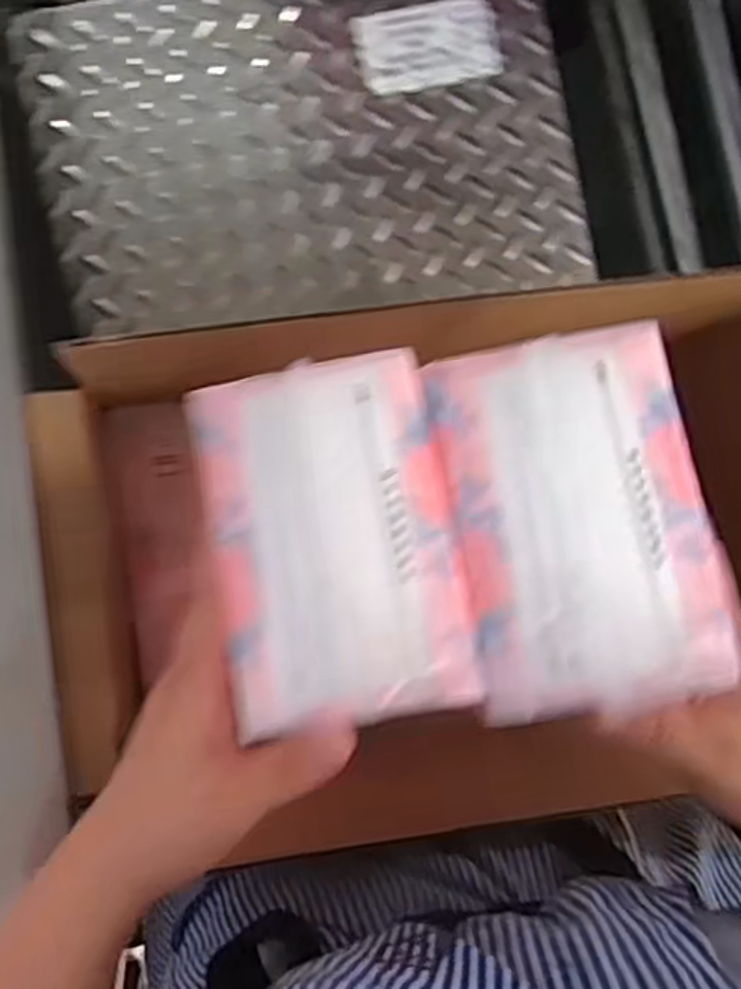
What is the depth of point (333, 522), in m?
0.297
